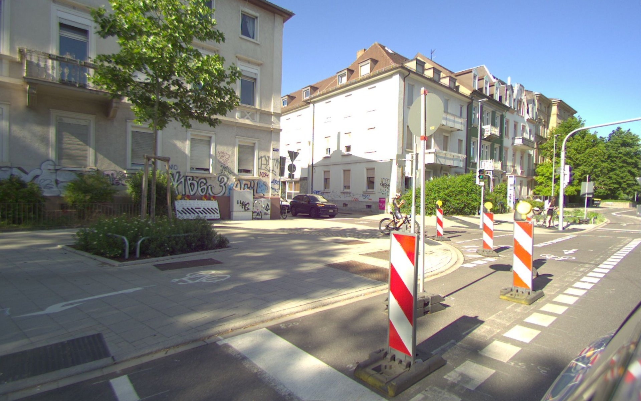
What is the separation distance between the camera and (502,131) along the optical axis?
40.8 m

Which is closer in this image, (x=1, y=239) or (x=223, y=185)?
(x=1, y=239)

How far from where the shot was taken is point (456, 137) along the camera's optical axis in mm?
33372

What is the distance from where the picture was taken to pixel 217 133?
55.4ft

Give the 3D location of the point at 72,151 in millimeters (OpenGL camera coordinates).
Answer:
(-9575, 1708, -13044)

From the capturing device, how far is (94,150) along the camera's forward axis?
13.5m

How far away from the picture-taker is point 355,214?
26.7 m

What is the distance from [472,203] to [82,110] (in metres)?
24.6

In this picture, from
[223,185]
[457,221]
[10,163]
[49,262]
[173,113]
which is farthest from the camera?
[457,221]

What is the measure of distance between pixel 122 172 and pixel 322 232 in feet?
29.4

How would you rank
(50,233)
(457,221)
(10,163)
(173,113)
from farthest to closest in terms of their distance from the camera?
(457,221) > (10,163) > (50,233) > (173,113)

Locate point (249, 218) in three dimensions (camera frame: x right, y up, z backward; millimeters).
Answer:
(-3538, -1126, -17705)

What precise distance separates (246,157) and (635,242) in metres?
17.2

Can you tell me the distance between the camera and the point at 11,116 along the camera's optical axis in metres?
11.8

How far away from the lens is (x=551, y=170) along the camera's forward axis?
4430 cm

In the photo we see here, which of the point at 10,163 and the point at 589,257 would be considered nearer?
the point at 589,257

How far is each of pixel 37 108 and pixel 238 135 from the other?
8.19m

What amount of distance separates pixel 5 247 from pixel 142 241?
3.33 meters

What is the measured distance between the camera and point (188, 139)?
52.4 feet

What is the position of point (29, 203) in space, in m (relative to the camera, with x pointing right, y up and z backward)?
(-9.57, -0.22, -11.05)

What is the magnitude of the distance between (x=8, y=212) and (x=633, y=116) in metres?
25.6

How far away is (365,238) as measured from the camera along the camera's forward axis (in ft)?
38.1

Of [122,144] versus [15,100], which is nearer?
[15,100]
